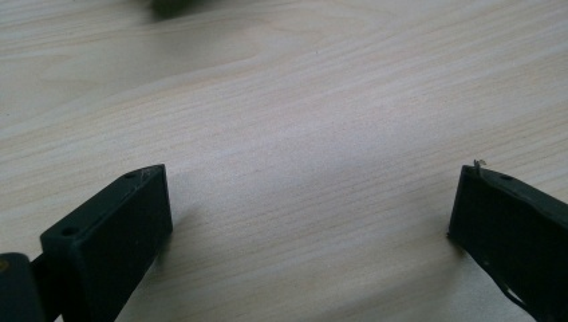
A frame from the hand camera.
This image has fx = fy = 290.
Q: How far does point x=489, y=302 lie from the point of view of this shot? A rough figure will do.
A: About 86 mm.
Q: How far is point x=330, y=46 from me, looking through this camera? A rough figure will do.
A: About 135 mm.
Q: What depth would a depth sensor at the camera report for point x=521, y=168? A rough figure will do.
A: About 105 mm.
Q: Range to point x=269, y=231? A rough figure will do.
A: About 97 mm.
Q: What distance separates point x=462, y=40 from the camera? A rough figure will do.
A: About 135 mm.
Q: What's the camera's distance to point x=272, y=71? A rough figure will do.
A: About 129 mm.
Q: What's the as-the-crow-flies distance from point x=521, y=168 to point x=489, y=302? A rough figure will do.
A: About 51 mm.
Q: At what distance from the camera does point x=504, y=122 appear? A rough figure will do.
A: About 114 mm.
